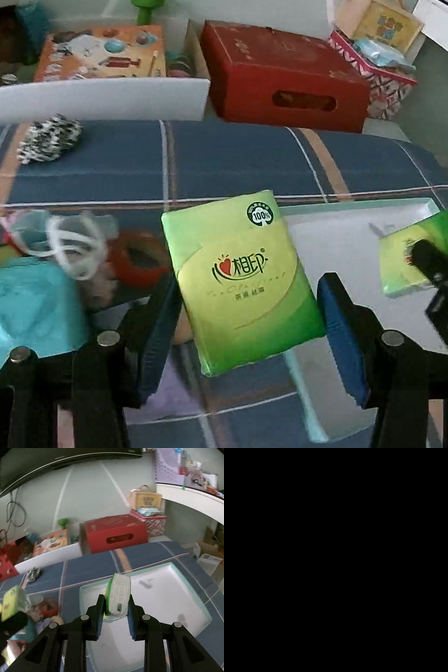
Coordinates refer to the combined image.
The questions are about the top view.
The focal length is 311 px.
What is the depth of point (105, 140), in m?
0.367
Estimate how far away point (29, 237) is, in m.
0.181
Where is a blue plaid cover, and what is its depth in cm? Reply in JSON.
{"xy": [228, 160], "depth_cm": 39.8}
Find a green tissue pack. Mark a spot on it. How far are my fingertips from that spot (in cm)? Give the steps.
Where the fingertips would meet: at (245, 281), depth ≈ 13.1 cm
Green tissue pack: at (246, 282), depth ≈ 10.5 cm
Forward = object depth - fingertip depth = 10.5 - 13.1 = -2.6 cm
Right of the fingertips ≈ 0.0 cm
Down from the fingertips ≈ -0.6 cm
Straight-line distance = sqrt(forward^2 + right^2 + down^2) = sqrt((-2.6)^2 + 0.0^2 + (-0.6)^2) = 2.7 cm
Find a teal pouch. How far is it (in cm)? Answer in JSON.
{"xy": [21, 307], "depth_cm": 14.5}
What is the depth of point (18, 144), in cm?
32.4
